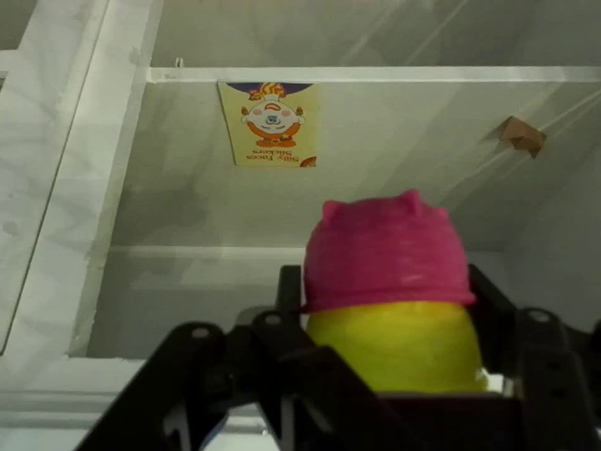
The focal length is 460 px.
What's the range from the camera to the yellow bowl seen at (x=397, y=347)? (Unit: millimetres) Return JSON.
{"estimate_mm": 135}
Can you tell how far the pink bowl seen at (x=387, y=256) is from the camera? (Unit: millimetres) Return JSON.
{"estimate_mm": 146}
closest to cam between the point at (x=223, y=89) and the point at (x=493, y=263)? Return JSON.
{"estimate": "point at (x=223, y=89)"}
